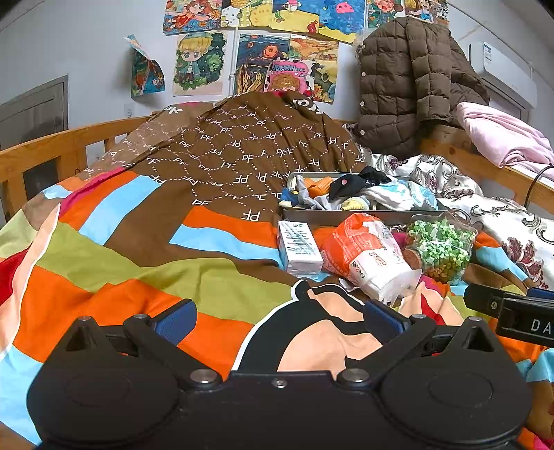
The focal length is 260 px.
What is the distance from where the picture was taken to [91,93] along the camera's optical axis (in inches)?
39.78

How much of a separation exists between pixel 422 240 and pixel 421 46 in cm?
83.2

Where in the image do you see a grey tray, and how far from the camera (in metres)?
[332, 216], 0.500 metres

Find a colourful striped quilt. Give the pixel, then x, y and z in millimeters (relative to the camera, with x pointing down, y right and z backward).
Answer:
[121, 260], at (23, -184, -259)

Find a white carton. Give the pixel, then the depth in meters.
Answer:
(300,248), 0.394 meters

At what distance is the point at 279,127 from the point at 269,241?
0.52 meters

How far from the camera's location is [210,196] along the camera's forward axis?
50.6 cm

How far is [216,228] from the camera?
0.42m

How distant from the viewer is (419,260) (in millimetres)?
358

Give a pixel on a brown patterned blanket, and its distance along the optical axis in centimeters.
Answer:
(242, 152), 69.2 centimeters

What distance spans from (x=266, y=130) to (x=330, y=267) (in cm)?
58.4

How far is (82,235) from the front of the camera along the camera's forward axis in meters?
0.25

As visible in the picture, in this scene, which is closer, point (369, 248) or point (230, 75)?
point (369, 248)

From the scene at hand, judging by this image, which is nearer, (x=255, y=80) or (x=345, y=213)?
(x=345, y=213)

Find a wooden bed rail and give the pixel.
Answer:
(52, 145)

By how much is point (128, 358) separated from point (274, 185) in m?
0.62

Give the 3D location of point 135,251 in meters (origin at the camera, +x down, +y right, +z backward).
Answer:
(0.014, -0.181, -0.287)

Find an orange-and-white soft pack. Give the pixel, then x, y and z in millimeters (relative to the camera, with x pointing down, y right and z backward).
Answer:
(367, 258), at (23, 113, -327)

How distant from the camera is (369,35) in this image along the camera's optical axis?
2.769ft

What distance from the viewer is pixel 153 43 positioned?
942mm

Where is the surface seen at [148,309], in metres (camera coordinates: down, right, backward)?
(0.067, -0.128, -0.221)

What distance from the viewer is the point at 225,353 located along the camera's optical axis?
21.1 cm

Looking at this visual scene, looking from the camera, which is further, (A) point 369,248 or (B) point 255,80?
(B) point 255,80
